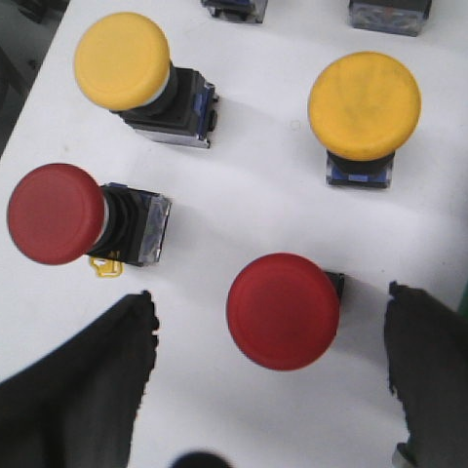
1. Ranked by vertical place in the image, with rank 1 nearest the top edge, which of the yellow button seen at (364, 97) or the round red button cap seen at (282, 301) has the lower-numbered rank?
The yellow button.
2. Would pushing the round red button cap seen at (282, 301) to the right, as seen from the camera, move it toward the yellow button seen at (364, 97)?
Yes.
3. To shove the yellow button seen at (364, 97) toward the middle of the image, which side of it do you press on, right or left?
Right.
4. Does a band rising from the image's bottom edge touch the yellow button seen at (364, 97) before it touches the round red button cap seen at (282, 301)?
No.
